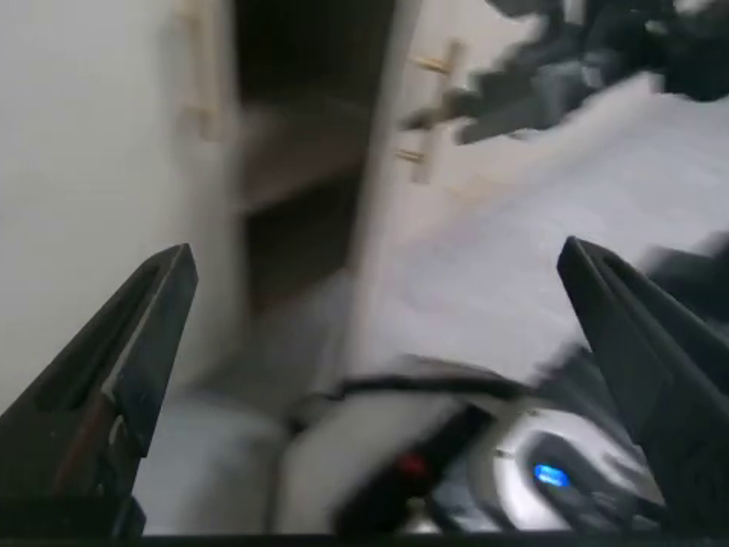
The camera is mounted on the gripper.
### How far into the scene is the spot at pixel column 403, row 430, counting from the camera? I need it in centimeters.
Somewhere near 68.3 cm.

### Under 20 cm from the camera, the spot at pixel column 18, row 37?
no

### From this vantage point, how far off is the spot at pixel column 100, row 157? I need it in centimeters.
Looks like 55.2 cm.

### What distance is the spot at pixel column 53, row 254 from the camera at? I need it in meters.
That's 0.580 m.

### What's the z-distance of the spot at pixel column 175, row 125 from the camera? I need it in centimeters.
Maybe 60.1 cm.

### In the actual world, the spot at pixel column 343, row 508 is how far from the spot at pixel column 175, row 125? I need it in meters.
The distance is about 0.516 m.

